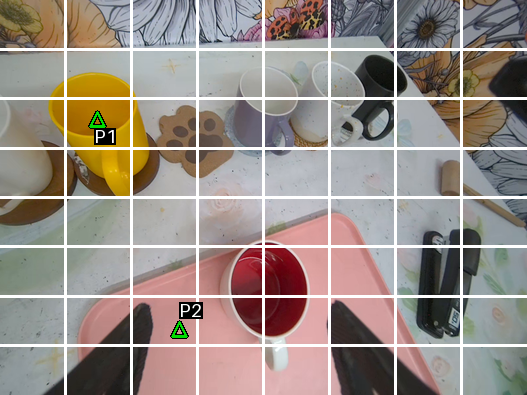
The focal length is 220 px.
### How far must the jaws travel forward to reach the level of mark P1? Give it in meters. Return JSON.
{"value_m": 0.238}

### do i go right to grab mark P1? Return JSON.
{"value": false}

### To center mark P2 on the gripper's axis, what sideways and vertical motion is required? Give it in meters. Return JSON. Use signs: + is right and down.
{"right_m": -0.070, "down_m": 0.163}

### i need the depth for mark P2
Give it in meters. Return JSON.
{"value_m": 0.258}

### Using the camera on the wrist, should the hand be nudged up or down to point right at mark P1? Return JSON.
{"value": "up"}

